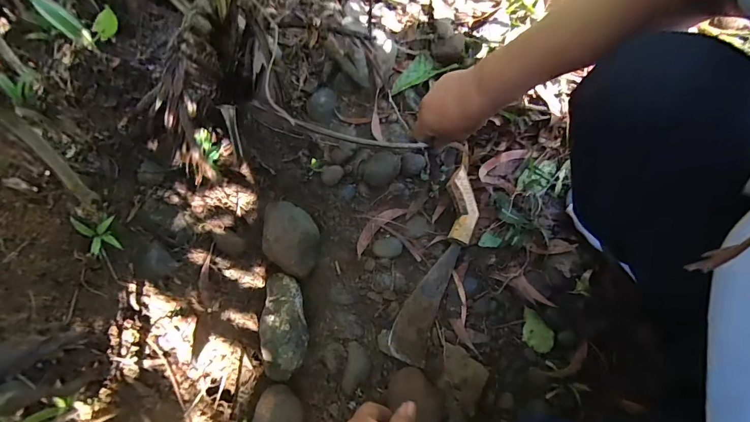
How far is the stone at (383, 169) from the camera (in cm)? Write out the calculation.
Edge pixels: (360, 168), (400, 168)
Actual size ≈ 6.3 cm
Size in the image = 400 - 360 = 40 px
Focal length ≈ 390 px
Depth = focal length × actual size / size in the image = 390 × 6.3 / 40 = 61.4 cm
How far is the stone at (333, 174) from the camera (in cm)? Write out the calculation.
Edge pixels: (320, 173), (344, 173)
Actual size ≈ 3.8 cm
Size in the image = 344 - 320 = 24 px
Depth = focal length × actual size / size in the image = 390 × 3.8 / 24 = 61.8 cm
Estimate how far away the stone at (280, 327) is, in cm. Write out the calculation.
Edge pixels: (283, 273), (283, 381)
Actual size ≈ 14.6 cm
Size in the image = 381 - 273 = 108 px
Depth = focal length × actual size / size in the image = 390 × 14.6 / 108 = 52.7 cm
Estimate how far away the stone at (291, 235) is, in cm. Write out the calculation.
Edge pixels: (291, 202), (291, 275)
Actual size ≈ 10.5 cm
Size in the image = 275 - 202 = 73 px
Depth = focal length × actual size / size in the image = 390 × 10.5 / 73 = 56.1 cm
